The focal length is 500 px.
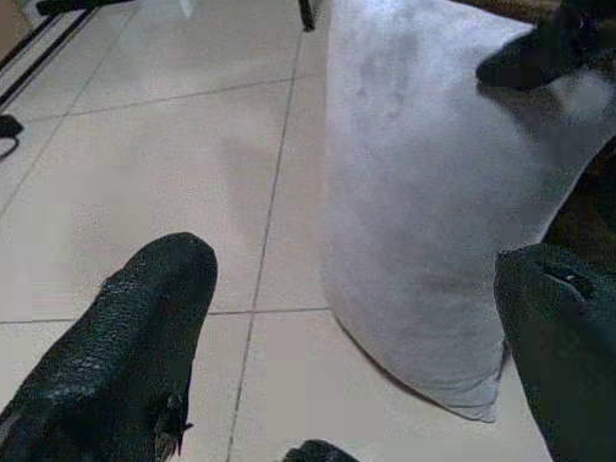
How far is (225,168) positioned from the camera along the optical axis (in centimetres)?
87.9

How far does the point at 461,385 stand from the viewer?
523 mm

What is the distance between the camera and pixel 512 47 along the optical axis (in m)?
0.294

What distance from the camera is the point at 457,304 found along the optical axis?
44.6 centimetres

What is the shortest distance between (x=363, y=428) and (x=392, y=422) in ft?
0.111

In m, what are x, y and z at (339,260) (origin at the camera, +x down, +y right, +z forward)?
(0.032, 0.035, 0.547)

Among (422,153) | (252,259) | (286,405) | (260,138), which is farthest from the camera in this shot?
(260,138)

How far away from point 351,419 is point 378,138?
33.8 cm

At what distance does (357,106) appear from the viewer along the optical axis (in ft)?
1.335

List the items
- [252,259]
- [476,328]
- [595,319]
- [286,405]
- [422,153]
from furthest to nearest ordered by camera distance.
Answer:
[252,259] → [286,405] → [476,328] → [422,153] → [595,319]

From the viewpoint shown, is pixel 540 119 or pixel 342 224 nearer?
pixel 540 119

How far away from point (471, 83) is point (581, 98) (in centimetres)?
6.7

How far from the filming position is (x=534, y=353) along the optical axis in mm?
87

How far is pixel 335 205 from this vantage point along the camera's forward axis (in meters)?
0.501

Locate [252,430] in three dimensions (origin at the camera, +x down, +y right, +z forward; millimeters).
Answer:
(232, -64, 582)

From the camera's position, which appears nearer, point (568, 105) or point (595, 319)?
point (595, 319)

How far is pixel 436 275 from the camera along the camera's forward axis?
43.1 centimetres

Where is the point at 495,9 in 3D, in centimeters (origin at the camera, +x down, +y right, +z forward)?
(-18.2, 15.4, 40.1)

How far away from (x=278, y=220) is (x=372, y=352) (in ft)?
0.903

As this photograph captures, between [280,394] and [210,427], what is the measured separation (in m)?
0.091

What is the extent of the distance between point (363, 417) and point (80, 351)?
1.812 ft

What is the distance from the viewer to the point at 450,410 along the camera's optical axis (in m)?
0.566

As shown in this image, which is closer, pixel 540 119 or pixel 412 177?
pixel 540 119
